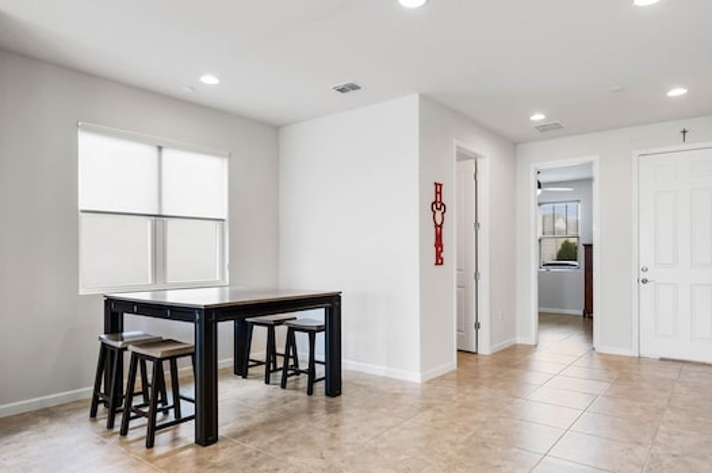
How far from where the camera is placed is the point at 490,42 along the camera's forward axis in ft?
10.9

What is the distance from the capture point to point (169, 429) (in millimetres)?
3228

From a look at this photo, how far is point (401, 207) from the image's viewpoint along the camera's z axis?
4.50 meters

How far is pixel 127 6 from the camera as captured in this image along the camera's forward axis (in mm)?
2979

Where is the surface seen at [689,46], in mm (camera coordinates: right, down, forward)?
(2368, -1348, 3292)

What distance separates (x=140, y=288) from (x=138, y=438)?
1718 mm

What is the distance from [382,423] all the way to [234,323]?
7.33 feet

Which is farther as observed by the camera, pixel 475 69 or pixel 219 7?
pixel 475 69

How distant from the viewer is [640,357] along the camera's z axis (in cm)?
520

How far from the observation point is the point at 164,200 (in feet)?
15.4

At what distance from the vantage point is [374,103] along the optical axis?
471 centimetres

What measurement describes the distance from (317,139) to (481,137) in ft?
6.14

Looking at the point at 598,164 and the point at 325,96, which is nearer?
the point at 325,96

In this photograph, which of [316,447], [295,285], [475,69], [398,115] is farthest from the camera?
[295,285]

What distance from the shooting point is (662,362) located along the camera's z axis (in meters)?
4.93

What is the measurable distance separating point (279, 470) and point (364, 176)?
9.78ft

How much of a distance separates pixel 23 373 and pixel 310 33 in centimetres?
328

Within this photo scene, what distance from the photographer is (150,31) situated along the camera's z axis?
130 inches

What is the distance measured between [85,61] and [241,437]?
3.08 m

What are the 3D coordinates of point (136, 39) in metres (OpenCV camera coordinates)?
(-1.53, -1.37, 3.45)

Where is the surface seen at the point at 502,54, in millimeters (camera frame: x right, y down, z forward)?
(1097, -1353, 3525)

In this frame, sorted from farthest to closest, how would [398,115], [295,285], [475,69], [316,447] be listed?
[295,285], [398,115], [475,69], [316,447]
